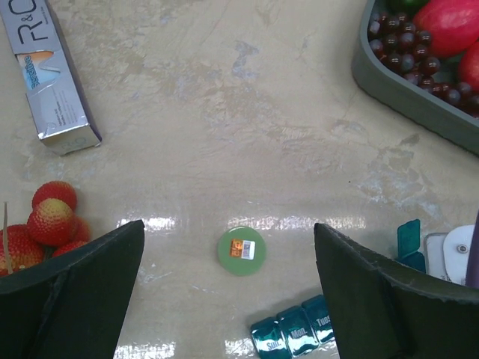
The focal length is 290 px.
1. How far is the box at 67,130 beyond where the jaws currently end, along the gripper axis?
5.7 inches
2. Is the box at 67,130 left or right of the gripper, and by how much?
left 6.4 inches
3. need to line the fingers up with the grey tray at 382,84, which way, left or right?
right
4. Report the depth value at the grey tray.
13.4 inches
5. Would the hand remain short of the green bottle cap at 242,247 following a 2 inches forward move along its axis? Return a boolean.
true
